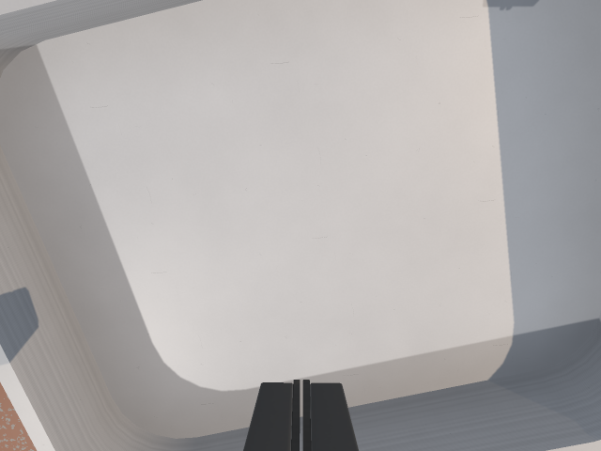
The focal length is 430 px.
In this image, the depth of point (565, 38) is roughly 18 centimetres.
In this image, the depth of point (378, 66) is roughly 18 centimetres.
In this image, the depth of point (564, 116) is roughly 19 centimetres.
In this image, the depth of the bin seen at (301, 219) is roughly 21 centimetres.
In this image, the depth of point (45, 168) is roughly 20 centimetres.
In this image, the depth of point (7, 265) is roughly 18 centimetres.
